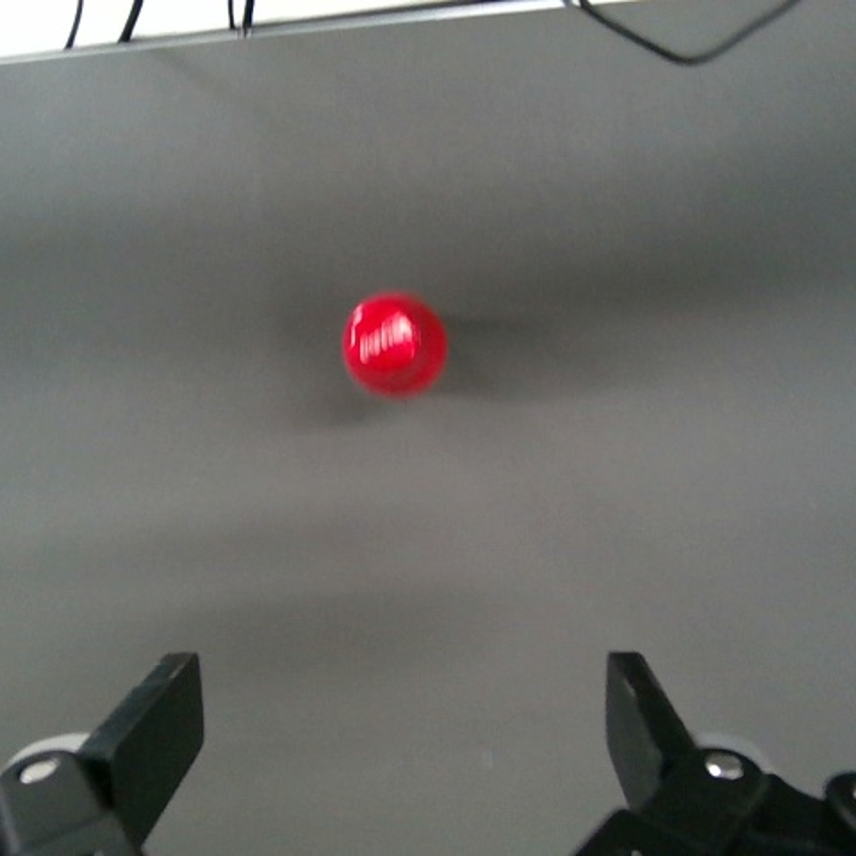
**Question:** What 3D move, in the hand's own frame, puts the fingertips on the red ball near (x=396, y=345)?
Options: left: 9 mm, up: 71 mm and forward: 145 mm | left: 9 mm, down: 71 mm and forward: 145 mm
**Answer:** left: 9 mm, up: 71 mm and forward: 145 mm

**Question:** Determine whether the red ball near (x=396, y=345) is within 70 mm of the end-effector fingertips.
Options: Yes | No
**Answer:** No

